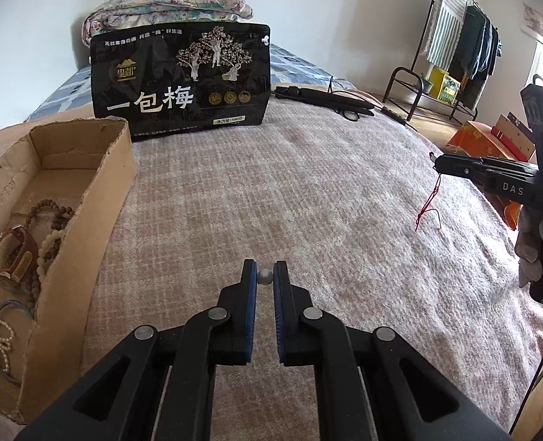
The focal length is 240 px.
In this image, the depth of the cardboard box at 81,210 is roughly 11.3 cm.
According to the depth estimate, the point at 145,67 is 20.8 cm from the camera.
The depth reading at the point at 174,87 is 24.3 cm.
